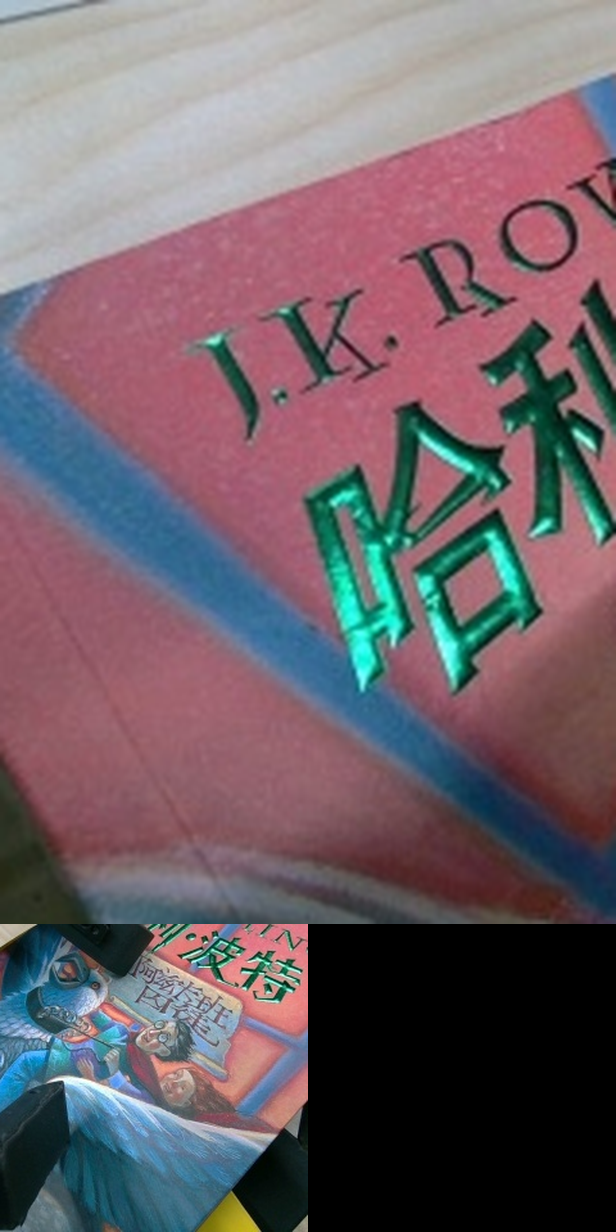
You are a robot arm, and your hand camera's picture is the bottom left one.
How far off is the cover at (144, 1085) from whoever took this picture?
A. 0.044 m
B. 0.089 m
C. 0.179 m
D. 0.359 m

B. 0.089 m

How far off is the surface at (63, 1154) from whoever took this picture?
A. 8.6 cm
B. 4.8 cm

A. 8.6 cm

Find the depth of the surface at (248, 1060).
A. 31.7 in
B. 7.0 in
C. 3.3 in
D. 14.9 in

C. 3.3 in

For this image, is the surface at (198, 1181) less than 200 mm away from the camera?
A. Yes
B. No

A. Yes

